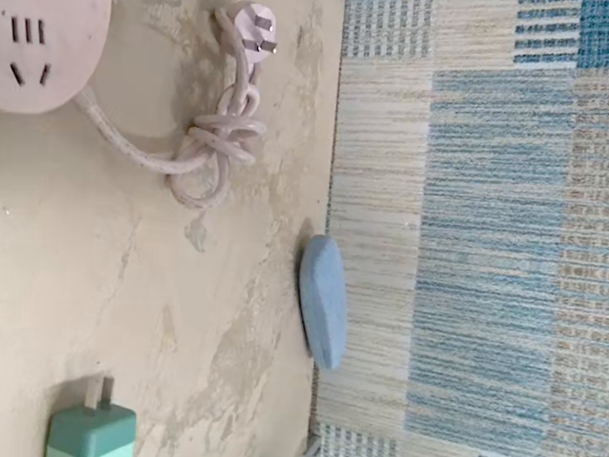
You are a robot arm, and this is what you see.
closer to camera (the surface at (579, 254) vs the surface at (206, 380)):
surface at (206, 380)
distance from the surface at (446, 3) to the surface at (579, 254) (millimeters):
289
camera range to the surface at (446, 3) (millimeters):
671
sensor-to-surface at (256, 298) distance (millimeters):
504
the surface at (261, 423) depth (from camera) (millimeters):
566
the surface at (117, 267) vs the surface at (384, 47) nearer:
surface at (117, 267)
